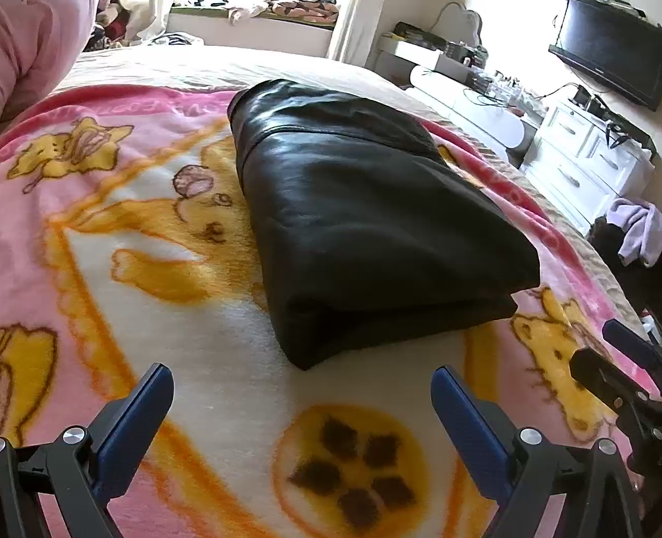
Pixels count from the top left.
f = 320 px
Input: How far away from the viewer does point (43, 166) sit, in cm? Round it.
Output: about 27 cm
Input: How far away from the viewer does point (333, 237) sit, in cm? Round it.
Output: about 17 cm
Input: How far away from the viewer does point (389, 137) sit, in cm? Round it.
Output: about 29 cm
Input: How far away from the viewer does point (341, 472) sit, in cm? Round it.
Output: about 15 cm
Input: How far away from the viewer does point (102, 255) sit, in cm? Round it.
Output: about 21 cm
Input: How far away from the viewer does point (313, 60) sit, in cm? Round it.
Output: about 127 cm
